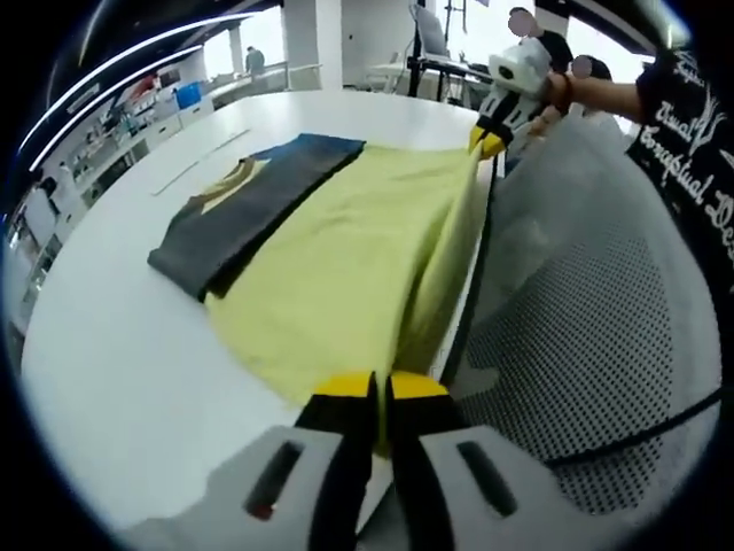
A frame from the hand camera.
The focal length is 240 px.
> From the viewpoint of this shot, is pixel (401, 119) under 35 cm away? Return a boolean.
False
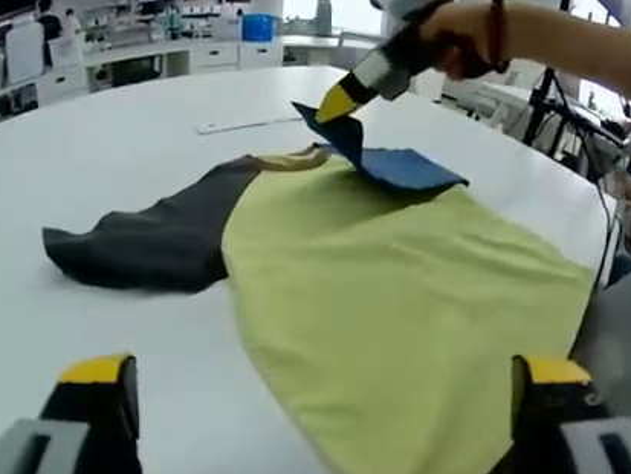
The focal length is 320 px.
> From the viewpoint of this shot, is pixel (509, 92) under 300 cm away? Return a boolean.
True
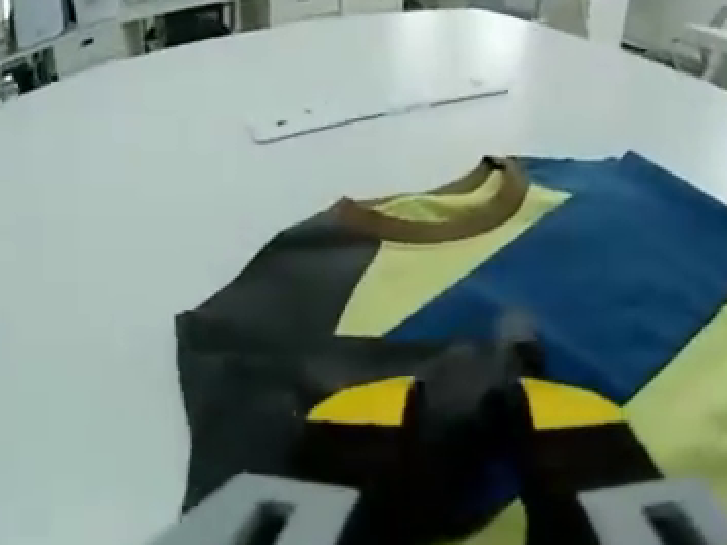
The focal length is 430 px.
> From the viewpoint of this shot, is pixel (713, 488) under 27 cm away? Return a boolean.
True
